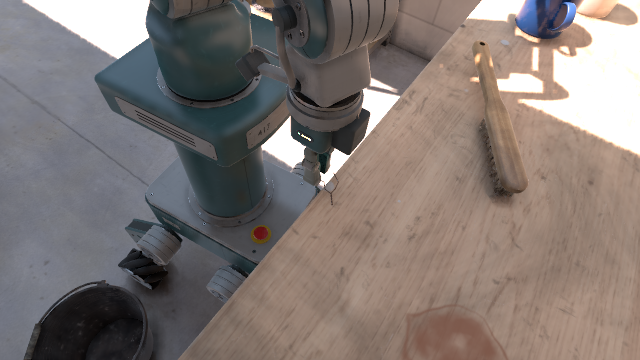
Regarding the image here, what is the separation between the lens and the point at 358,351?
327mm

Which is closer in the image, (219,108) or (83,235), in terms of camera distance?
(219,108)

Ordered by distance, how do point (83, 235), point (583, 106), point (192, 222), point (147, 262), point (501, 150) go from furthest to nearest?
point (83, 235)
point (147, 262)
point (192, 222)
point (583, 106)
point (501, 150)

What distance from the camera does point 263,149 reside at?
1567mm

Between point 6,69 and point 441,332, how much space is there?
224.8 cm

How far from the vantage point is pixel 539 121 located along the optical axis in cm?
51.2

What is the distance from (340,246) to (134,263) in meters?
0.956

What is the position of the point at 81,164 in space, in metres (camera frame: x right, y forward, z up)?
(-0.967, 1.462, 0.063)

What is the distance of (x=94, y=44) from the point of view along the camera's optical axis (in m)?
1.883

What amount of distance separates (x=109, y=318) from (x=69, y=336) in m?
0.113

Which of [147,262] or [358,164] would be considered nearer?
[358,164]

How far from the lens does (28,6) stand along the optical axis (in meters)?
2.028

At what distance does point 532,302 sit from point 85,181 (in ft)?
5.105

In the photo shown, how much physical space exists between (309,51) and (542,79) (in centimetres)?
48.3

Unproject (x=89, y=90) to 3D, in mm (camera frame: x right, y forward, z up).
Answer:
(-1085, 1696, 421)

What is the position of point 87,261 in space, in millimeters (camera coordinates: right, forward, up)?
(-801, 1242, -281)

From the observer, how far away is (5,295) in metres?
1.162

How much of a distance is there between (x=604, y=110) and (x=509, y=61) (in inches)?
6.05

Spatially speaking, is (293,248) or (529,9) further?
(529,9)

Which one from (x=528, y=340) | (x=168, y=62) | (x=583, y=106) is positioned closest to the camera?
(x=528, y=340)

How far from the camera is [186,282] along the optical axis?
1224 millimetres

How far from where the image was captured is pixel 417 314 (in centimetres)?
34.9

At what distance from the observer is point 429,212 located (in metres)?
0.415
